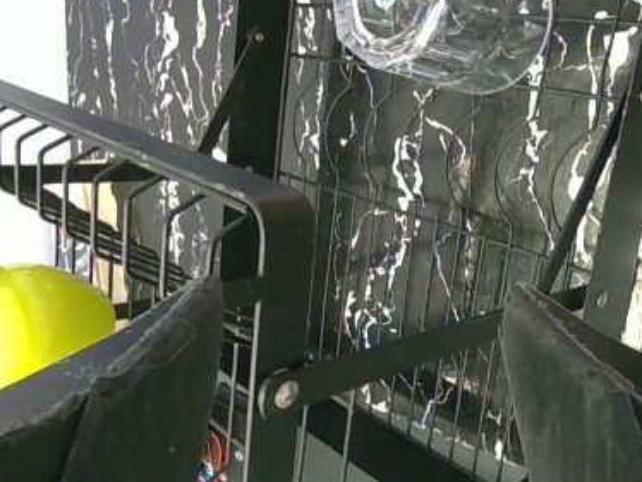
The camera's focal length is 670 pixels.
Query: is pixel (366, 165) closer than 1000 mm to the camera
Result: Yep.
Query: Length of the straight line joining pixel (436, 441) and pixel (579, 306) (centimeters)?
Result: 19.3 cm.
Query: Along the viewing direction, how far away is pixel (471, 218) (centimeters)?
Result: 42.1 cm.
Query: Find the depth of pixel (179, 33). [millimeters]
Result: 636 mm.
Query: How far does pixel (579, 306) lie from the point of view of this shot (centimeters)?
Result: 30.8 cm.
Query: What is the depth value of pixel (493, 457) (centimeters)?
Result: 43.0 cm.
